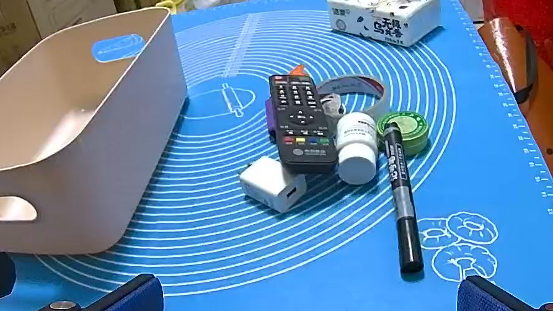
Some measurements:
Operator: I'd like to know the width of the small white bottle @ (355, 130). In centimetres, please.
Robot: That'd be about 3.5 centimetres.
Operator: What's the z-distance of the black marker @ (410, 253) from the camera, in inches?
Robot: It's 12.7 inches away.
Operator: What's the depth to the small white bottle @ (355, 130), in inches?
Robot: It's about 15.9 inches away.
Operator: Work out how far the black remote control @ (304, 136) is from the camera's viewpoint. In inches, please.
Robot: Approximately 15.8 inches.
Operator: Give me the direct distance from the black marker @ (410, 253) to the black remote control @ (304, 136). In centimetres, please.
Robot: My estimate is 14.2 centimetres.
